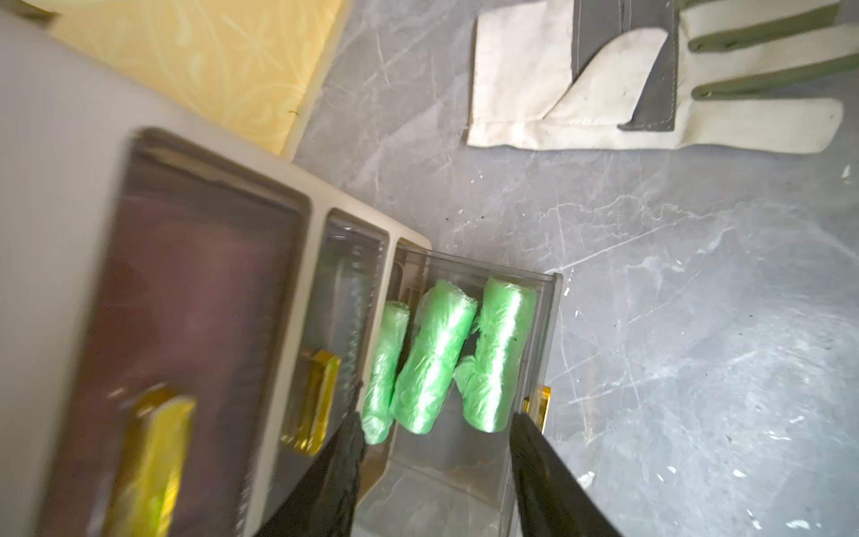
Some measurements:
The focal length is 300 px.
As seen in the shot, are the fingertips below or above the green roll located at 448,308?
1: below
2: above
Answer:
1
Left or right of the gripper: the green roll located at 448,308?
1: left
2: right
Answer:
2
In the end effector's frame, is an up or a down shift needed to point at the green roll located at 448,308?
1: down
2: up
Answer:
1
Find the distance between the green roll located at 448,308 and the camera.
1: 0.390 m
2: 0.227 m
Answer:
2
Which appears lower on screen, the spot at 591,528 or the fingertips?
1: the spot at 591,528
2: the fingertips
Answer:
1
